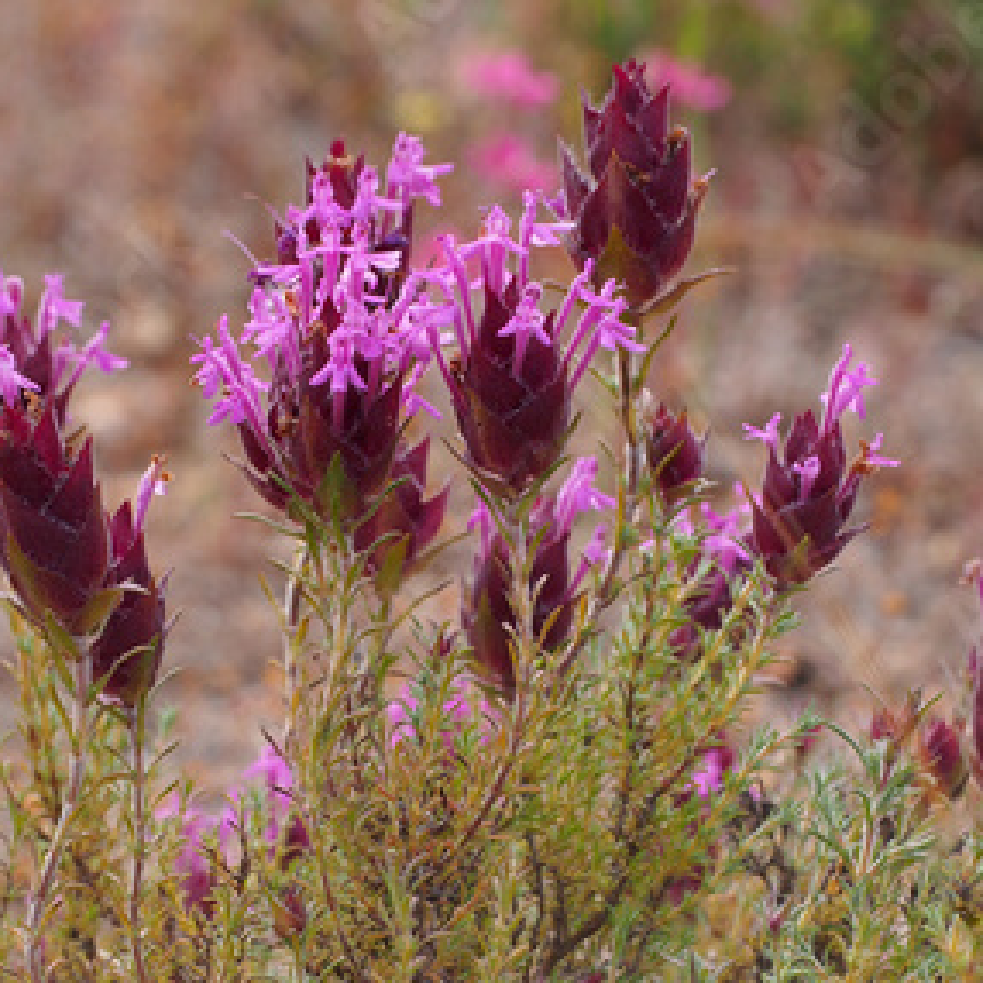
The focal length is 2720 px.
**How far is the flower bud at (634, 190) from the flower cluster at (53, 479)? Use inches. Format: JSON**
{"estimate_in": 2}

